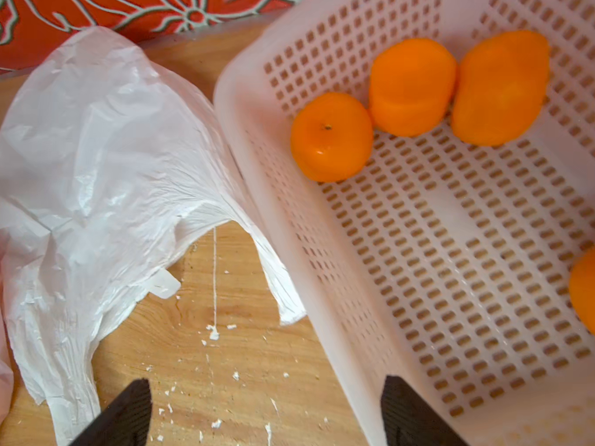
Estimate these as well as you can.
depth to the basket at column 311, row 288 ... 7.3in
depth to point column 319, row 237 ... 9.9in
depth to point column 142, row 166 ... 14.0in
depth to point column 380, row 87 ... 10.4in
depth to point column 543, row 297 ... 9.9in
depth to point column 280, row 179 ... 9.8in
